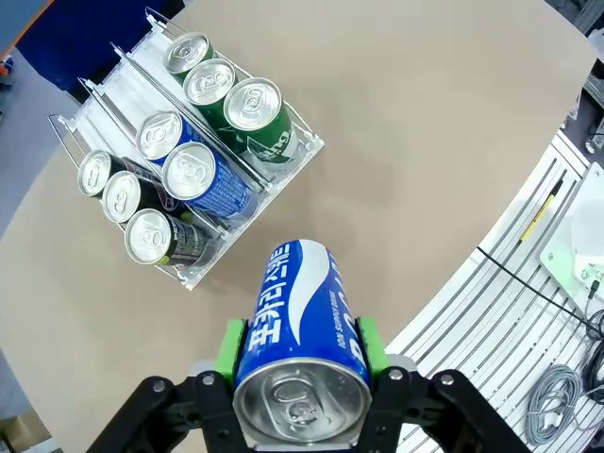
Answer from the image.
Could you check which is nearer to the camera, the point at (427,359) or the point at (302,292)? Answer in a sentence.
Of the point at (427,359) and the point at (302,292), the lower depth value goes to the point at (302,292).

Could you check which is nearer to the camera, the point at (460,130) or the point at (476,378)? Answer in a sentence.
Of the point at (460,130) and the point at (476,378), the lower depth value goes to the point at (460,130).

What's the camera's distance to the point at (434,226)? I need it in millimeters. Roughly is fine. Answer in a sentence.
The camera is separated from the point at (434,226) by 384 mm.

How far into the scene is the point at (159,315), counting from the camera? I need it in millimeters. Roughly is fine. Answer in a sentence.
Seen from the camera, the point at (159,315) lies at a depth of 416 mm.

